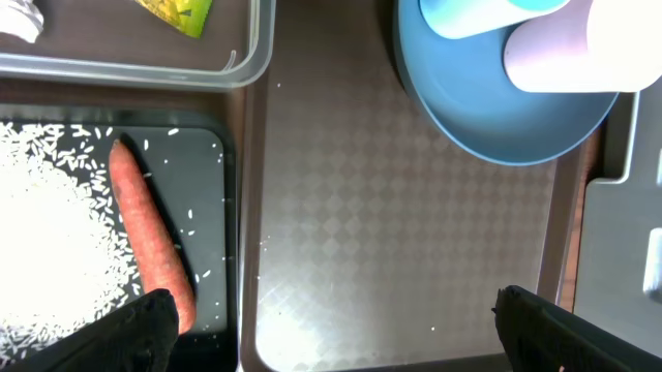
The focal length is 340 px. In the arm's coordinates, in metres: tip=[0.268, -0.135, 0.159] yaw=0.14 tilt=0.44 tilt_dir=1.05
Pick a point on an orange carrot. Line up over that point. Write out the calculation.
Orange carrot: pixel (157, 258)
Where the gripper would land: (271, 206)
Offset right in the picture: about -0.076 m
Offset up in the picture: about -0.029 m
Picture right, in the arm's axes = (cos(yaw), sin(yaw)) = (cos(0.14), sin(0.14)) = (0.990, 0.140)
Picture up, in the arm's axes = (-sin(yaw), cos(yaw)) = (-0.140, 0.990)
Move = offset right * picture right + offset up * picture up = -0.076 * (0.990, 0.140) + (-0.029) * (-0.140, 0.990) = (-0.071, -0.039) m
Goal = tip + move = (0.268, -0.135) + (-0.071, -0.039) = (0.197, -0.174) m
Distance to move = sqrt((-0.071)^2 + (-0.039)^2) = 0.081 m
Lined up to begin with (within 0.02 m)? 0.081 >= 0.02, so no
